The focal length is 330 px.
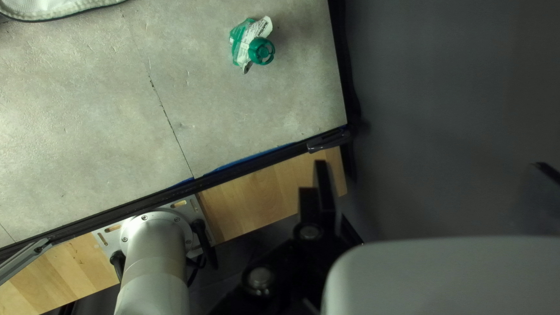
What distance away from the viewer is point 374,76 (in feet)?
1.754

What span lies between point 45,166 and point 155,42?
26.0 cm

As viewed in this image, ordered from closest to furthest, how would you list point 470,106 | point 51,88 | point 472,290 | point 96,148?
point 472,290, point 470,106, point 51,88, point 96,148

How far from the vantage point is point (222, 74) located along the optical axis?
539 millimetres

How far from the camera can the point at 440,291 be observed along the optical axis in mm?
68

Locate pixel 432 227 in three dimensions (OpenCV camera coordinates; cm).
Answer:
(23.5, 10.8, 50.8)

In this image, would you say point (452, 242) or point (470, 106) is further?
point (470, 106)

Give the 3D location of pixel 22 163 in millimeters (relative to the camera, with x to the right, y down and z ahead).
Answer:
(-393, 9, 509)

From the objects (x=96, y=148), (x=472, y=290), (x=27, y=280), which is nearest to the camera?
(x=472, y=290)

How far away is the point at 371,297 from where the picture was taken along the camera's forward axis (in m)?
0.069

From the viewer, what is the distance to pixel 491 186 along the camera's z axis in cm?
37.0

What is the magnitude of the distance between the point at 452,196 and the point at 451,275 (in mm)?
421

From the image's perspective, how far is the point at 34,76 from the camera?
46.8 cm

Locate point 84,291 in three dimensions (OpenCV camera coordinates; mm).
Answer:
(-370, 254, 629)

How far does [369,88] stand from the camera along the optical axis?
1.832 ft

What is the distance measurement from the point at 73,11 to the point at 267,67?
278 millimetres

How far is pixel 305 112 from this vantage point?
605 mm

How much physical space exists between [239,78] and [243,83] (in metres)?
0.011

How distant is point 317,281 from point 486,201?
358mm

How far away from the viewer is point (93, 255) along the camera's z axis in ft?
1.980

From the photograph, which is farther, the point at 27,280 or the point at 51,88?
the point at 27,280

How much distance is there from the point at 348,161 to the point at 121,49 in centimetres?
45.3

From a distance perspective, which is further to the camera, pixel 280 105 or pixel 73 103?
pixel 280 105
